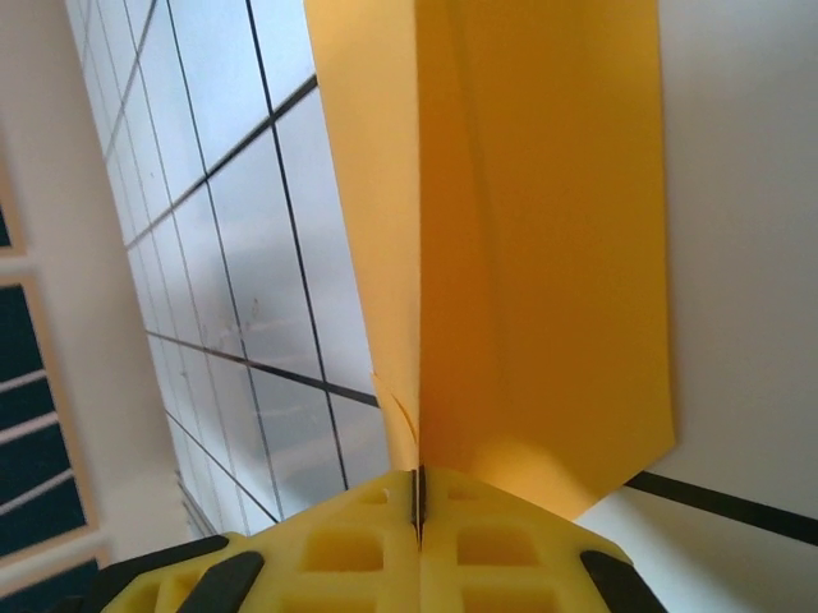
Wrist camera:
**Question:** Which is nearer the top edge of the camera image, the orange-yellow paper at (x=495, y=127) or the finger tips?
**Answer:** The orange-yellow paper at (x=495, y=127) is nearer the top of the camera image than the finger tips.

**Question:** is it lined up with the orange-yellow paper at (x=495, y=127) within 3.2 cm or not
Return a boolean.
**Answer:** False

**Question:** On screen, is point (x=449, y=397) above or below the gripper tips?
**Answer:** In the picture, point (x=449, y=397) is above the gripper tips.

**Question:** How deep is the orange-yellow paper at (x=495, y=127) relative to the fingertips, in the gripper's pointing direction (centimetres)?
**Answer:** Estimated 2.4 cm.

